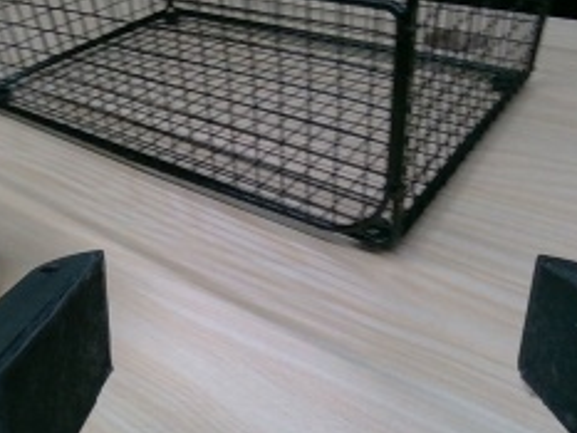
### Estimate the distance between the camera and the spot at pixel column 137, row 332.
(a) 20.5 centimeters
(b) 61.5 centimeters
(c) 35.6 centimeters
(d) 11.9 centimeters
(a)

### which is nearer, the spot at pixel column 107, row 30 or the spot at pixel column 120, row 295
(a) the spot at pixel column 120, row 295
(b) the spot at pixel column 107, row 30
(a)

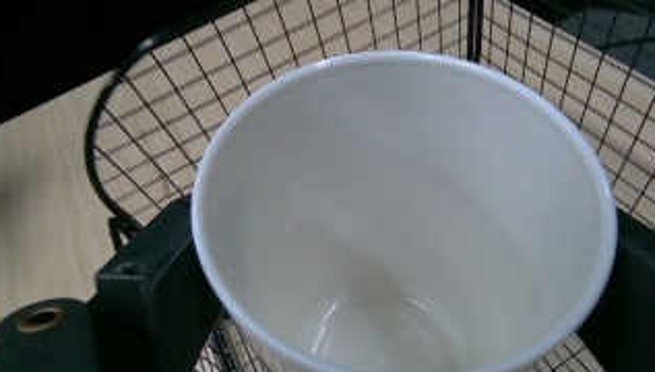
### Estimate the distance between the camera and the spot at pixel column 325, row 306.
(a) 29.1 centimeters
(b) 13.8 centimeters
(b)

### which is nearer, the spot at pixel column 290, row 251 or the spot at pixel column 350, row 69
(a) the spot at pixel column 290, row 251
(b) the spot at pixel column 350, row 69
(b)

